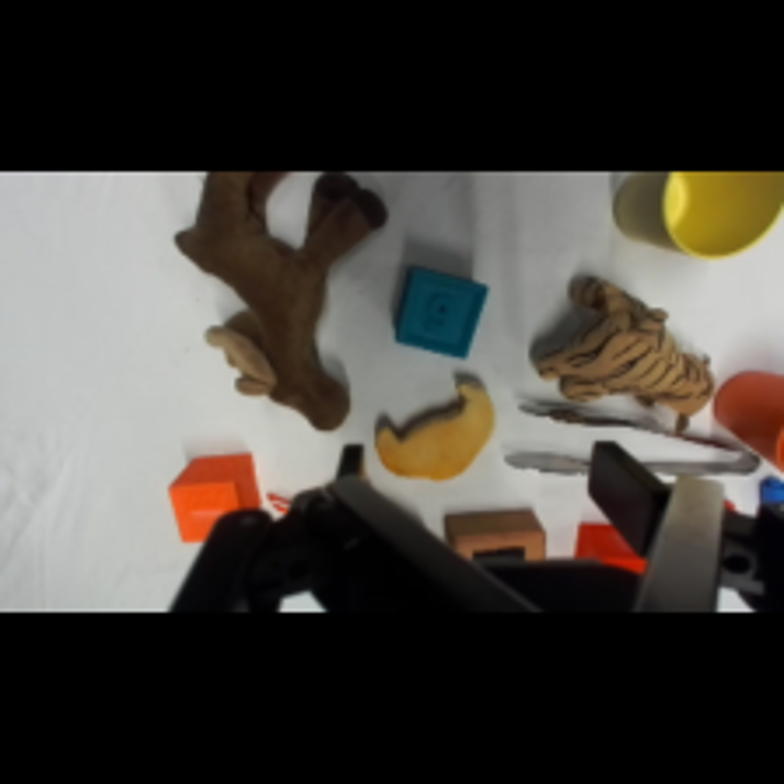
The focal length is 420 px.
The true width of the teal-blue cube located at [439, 313] is 5.7 centimeters.
The distance from the camera to the orange cube located at [208, 491] comes out to 35.2 centimeters.
